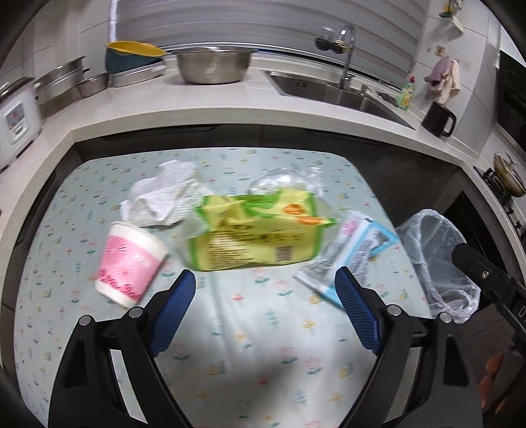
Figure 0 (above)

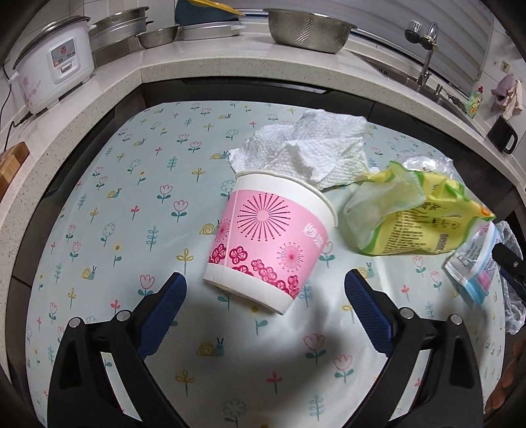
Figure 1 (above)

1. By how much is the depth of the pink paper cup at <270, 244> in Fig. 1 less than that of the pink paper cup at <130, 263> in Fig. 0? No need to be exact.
2 in
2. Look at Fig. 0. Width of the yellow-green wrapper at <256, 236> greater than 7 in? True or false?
false
